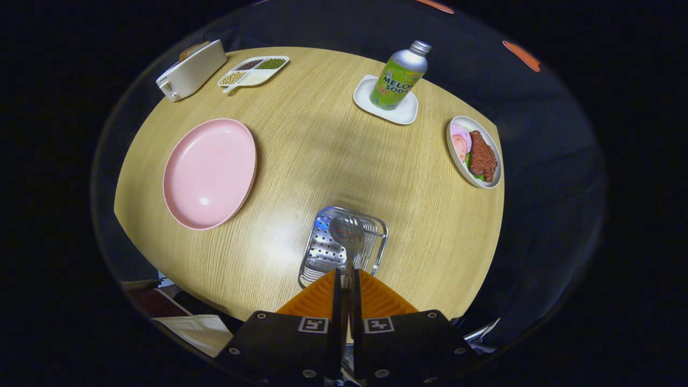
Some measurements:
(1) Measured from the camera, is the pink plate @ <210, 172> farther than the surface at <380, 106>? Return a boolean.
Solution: false
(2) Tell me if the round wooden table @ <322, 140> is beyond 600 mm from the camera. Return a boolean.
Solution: false
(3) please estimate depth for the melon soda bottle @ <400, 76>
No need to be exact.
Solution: 186 mm
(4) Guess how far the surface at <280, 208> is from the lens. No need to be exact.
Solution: 249 mm
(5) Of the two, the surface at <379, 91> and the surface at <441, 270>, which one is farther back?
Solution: the surface at <441, 270>
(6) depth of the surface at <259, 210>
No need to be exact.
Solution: 242 mm
